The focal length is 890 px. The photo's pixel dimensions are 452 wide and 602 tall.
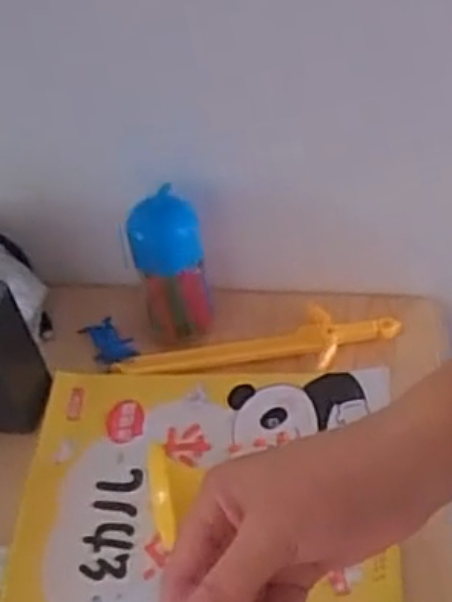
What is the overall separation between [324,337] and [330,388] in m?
0.043

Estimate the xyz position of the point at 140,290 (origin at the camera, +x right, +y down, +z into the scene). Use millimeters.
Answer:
(-68, -10, 734)

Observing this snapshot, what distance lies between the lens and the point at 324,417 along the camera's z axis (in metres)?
0.664

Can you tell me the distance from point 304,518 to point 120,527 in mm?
308

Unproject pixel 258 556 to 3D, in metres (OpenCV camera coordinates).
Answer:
(0.013, 0.097, 0.343)

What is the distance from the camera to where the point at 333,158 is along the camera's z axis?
2.116ft

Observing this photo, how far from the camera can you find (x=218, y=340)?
0.708m

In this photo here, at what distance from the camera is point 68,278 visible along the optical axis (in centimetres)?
75.7

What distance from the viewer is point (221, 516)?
365 mm

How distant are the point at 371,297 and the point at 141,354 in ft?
0.629

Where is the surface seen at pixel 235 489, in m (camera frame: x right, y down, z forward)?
(0.005, 0.074, 0.359)

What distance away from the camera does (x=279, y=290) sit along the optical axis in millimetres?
738

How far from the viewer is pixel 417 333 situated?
72.2 centimetres

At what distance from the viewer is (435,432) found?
1.160ft

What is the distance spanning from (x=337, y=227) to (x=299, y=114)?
0.358 ft

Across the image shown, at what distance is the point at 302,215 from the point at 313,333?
0.306 feet

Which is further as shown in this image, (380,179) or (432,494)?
(380,179)

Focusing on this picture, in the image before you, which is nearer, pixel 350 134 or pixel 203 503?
pixel 203 503

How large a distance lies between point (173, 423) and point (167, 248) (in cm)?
13.2

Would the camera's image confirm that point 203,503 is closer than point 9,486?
Yes

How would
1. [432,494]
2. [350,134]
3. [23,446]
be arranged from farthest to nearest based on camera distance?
[23,446], [350,134], [432,494]

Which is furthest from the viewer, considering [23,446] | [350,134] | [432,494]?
[23,446]

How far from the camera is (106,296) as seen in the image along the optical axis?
742mm
